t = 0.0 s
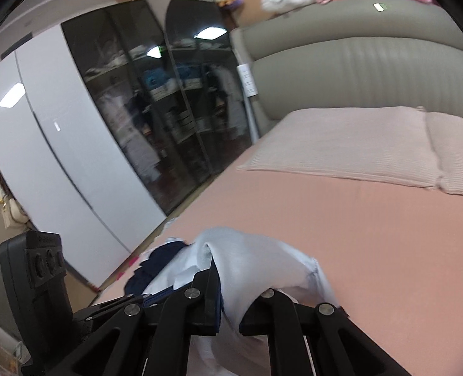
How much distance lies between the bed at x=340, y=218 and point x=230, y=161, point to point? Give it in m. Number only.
1.425
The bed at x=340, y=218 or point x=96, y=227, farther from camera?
point x=96, y=227
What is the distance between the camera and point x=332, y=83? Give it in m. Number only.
0.628
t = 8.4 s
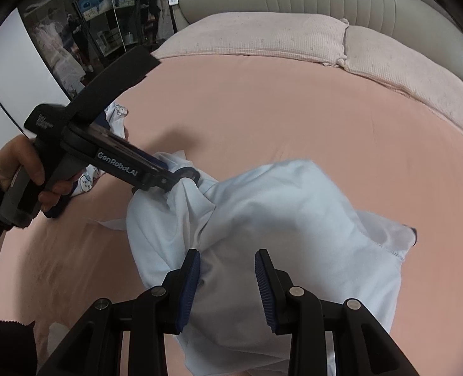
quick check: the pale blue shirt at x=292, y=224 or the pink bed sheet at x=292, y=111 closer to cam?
pale blue shirt
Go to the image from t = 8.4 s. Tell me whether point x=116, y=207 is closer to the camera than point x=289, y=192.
no
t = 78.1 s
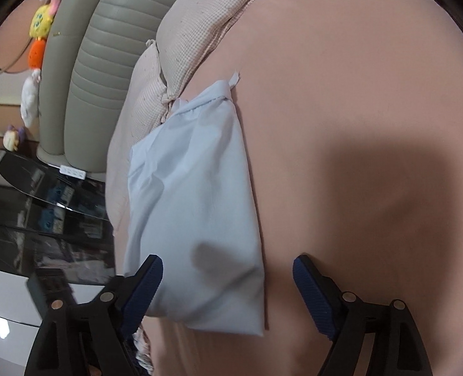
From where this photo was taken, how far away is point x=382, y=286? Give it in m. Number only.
0.063
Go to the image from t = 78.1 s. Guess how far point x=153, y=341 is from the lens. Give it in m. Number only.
0.282
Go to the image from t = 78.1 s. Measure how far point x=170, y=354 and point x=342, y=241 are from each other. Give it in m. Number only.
0.320
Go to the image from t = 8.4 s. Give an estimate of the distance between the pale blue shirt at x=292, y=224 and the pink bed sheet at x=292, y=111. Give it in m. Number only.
0.210
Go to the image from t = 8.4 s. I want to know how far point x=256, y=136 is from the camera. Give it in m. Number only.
0.266
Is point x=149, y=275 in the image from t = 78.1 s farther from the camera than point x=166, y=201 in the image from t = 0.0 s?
no
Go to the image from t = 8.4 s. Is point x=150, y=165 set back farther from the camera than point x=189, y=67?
no
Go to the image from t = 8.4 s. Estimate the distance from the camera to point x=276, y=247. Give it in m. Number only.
0.149
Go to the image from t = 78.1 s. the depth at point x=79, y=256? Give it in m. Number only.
1.096
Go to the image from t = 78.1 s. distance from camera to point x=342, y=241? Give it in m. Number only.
0.086
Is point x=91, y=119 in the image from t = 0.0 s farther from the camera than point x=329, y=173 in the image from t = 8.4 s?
yes
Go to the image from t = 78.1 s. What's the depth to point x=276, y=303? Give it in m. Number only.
0.109
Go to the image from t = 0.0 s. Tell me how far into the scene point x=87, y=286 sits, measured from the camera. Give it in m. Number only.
0.953
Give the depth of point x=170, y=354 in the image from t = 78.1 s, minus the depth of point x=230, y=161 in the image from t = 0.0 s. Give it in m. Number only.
-1.527
